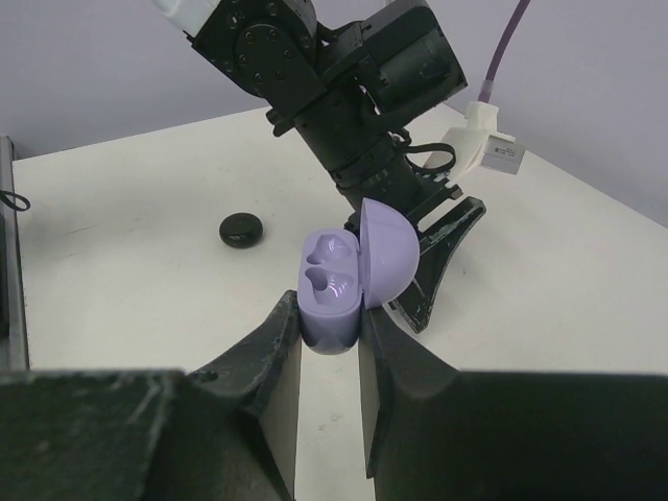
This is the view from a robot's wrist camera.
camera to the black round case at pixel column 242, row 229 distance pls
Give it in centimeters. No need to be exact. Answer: 46 cm or so.
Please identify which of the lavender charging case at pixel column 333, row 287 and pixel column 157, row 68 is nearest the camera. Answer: The lavender charging case at pixel column 333, row 287, it seems.
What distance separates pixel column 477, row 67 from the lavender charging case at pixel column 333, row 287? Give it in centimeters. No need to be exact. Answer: ~71 cm
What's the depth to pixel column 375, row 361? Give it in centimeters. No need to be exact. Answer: The depth is 9 cm.
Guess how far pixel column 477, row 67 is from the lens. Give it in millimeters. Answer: Close to 707 mm.
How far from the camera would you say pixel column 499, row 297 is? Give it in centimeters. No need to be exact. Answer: Looks like 42 cm.
